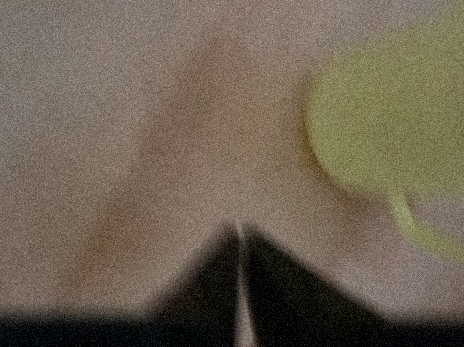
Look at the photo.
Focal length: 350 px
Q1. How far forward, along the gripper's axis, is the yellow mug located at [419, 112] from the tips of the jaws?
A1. 40 mm

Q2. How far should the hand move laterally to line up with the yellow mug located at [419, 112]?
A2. Right 68 mm

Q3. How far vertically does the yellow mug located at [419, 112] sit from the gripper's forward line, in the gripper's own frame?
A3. Up 38 mm

